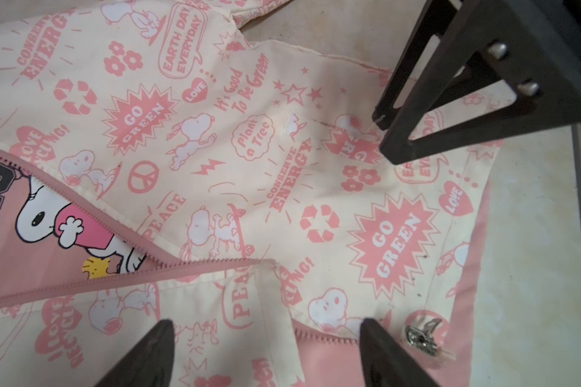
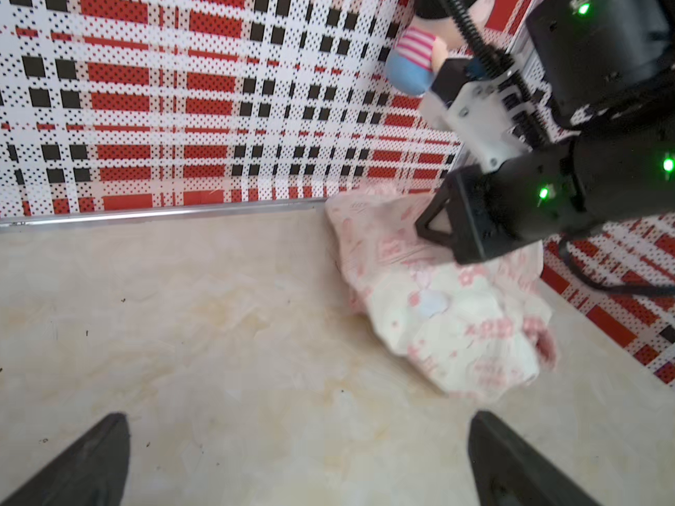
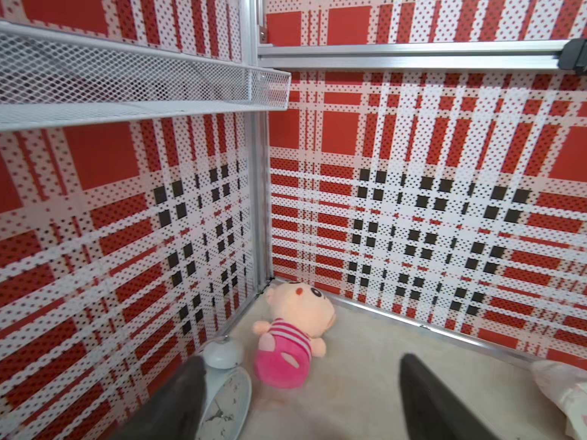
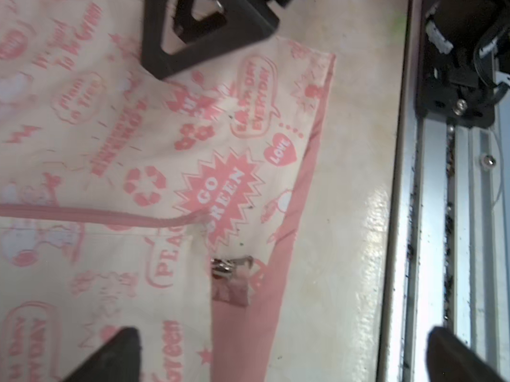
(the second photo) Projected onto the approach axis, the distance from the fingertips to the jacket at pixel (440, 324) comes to 0.199 metres.
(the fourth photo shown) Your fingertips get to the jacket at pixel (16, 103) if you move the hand 0.206 metres left, 0.014 metres up and 0.182 metres forward.
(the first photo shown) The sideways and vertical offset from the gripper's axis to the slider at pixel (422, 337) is 0.102 metres right and 0.063 metres down.
